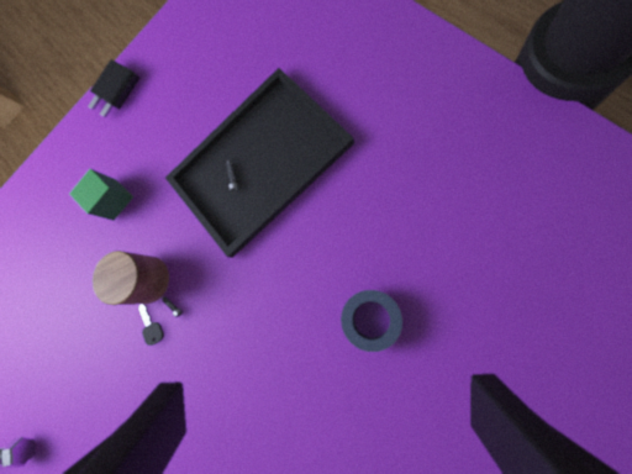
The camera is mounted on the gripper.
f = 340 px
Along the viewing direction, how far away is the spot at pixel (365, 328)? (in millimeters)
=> 309 mm
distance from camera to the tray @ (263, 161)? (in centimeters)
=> 35.6 cm
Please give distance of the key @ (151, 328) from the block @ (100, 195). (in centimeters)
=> 14.7 cm
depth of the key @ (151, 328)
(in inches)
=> 13.9 in
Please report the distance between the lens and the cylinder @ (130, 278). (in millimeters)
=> 317 mm
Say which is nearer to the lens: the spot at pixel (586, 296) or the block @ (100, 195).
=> The spot at pixel (586, 296)
